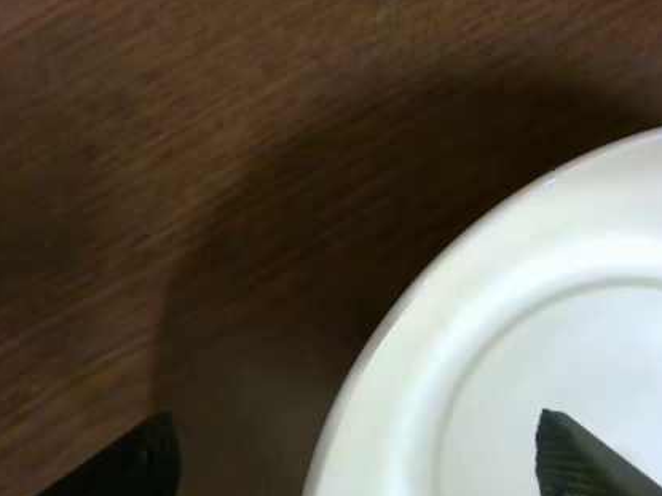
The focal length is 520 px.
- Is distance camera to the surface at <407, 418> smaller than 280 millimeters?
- yes
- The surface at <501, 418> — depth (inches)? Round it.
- 6 inches or so.
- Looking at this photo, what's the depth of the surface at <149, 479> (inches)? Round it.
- About 3 inches.
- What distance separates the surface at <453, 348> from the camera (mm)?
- Around 148 millimeters.
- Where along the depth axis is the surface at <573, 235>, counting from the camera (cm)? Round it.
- I'd estimate 14 centimeters.
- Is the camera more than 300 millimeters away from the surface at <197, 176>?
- no
